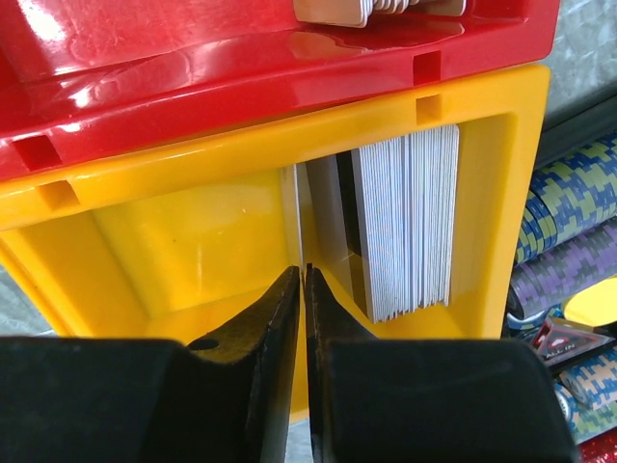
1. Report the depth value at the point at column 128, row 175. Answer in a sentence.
Measured from the camera, the point at column 128, row 175 is 8.5 cm away.
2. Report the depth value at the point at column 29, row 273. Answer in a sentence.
Measured from the camera, the point at column 29, row 273 is 12.8 cm away.
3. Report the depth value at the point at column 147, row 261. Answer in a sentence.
Measured from the camera, the point at column 147, row 261 is 18.3 cm away.
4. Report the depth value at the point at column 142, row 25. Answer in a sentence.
Measured from the camera, the point at column 142, row 25 is 13.5 cm away.
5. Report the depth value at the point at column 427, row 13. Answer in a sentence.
Measured from the camera, the point at column 427, row 13 is 11.3 cm away.
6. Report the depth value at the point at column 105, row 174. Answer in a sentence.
Measured from the camera, the point at column 105, row 174 is 8.3 cm away.
